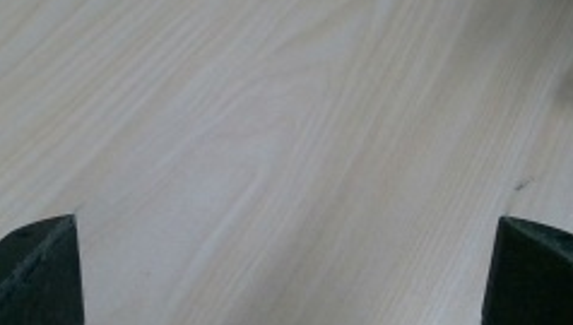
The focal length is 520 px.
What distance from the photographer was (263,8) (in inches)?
10.73

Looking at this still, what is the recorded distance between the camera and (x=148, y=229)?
198 mm

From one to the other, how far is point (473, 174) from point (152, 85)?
146 millimetres

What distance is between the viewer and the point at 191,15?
263 millimetres

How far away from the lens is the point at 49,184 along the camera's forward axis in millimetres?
203

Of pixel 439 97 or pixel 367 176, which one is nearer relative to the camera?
pixel 367 176

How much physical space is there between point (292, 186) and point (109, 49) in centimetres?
11.0

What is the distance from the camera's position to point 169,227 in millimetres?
200

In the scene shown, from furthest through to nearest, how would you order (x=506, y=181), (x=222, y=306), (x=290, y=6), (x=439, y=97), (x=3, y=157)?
(x=290, y=6)
(x=439, y=97)
(x=506, y=181)
(x=3, y=157)
(x=222, y=306)

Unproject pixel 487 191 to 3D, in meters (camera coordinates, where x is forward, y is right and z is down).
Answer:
(0.229, 0.084, 0.013)

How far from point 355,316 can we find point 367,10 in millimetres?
162

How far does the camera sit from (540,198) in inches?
9.10

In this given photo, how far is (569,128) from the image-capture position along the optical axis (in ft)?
0.834

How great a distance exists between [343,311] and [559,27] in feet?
0.656

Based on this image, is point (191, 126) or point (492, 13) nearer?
point (191, 126)

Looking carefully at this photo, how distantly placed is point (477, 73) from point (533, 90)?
1.06 inches

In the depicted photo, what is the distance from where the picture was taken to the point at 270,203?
212mm

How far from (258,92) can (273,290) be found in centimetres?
9.4

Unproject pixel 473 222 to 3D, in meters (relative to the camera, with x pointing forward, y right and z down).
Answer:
(0.220, 0.076, 0.025)

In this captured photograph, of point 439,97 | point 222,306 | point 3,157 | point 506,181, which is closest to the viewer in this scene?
point 222,306

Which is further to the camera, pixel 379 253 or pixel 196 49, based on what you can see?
pixel 196 49

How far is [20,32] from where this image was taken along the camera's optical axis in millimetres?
244

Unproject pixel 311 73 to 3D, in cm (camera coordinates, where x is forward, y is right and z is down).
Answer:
(25.2, 1.1, -4.1)
